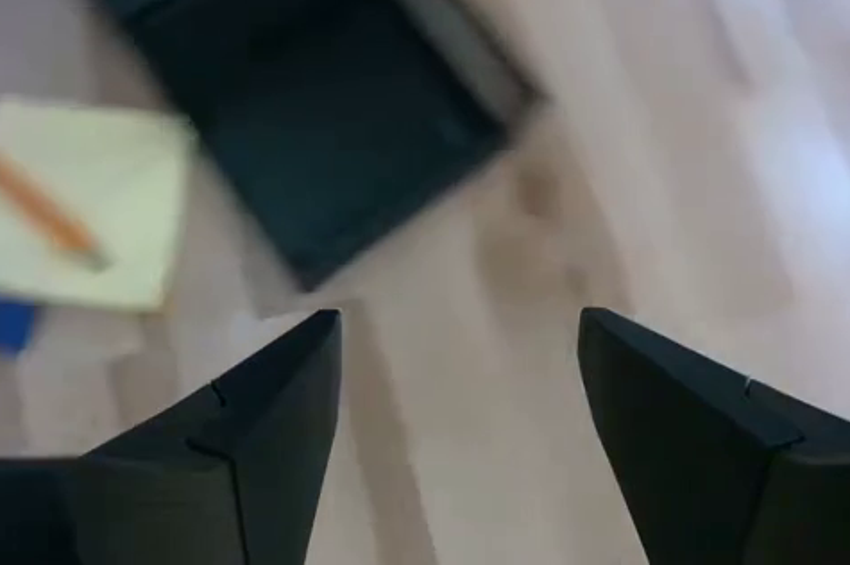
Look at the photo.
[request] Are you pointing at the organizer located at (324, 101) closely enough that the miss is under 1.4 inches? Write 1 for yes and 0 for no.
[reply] 0
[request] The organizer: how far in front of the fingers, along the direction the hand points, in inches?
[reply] ~5.9 inches
